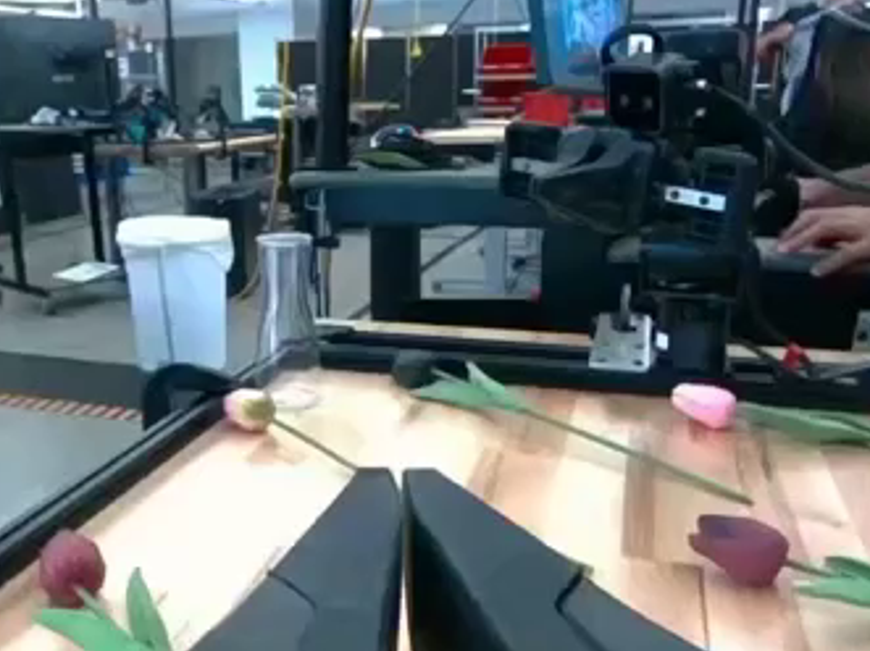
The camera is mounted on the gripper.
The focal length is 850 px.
Would the leaf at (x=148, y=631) get closer to the centre if the camera's view shifted left? Answer: yes
Which edge of the photo, right or left, is the leaf nearer to? Answer: left
